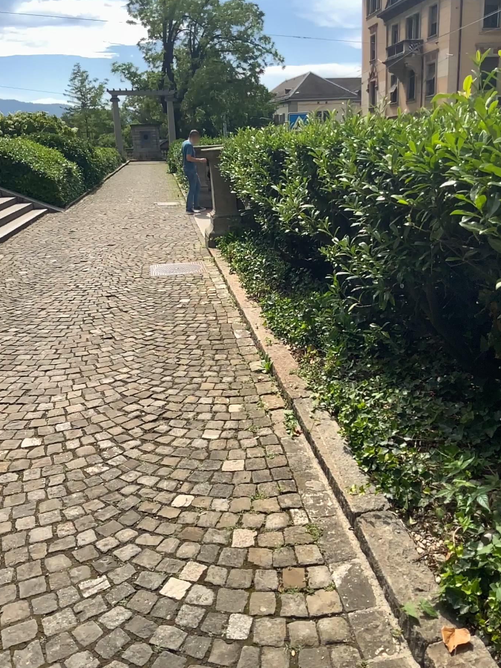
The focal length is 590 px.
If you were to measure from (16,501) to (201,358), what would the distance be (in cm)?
184

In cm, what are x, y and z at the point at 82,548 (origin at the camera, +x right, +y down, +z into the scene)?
(-63, 80, 221)

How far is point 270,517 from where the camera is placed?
2356 millimetres

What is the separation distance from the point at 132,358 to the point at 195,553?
2.23 metres

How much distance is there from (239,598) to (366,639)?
426 mm

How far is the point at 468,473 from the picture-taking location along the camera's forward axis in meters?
2.22

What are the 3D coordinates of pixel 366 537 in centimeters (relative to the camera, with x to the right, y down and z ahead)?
(42, 73, 212)

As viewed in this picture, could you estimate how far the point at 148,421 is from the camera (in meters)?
3.24

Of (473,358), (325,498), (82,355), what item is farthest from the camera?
(82,355)

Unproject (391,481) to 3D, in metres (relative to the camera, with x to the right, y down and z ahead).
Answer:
(0.57, 0.60, 2.36)

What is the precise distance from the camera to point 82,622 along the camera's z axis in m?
1.88

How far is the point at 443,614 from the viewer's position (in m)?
1.72

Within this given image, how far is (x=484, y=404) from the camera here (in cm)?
265

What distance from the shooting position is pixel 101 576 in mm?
2071

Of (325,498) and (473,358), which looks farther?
(473,358)

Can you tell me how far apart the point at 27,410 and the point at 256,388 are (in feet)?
4.42

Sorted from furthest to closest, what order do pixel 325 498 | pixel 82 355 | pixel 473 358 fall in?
1. pixel 82 355
2. pixel 473 358
3. pixel 325 498

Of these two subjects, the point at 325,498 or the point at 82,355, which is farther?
the point at 82,355

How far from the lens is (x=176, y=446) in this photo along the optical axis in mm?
2965

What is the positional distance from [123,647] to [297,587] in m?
0.58

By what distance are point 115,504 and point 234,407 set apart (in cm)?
104

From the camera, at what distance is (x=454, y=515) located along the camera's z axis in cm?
206
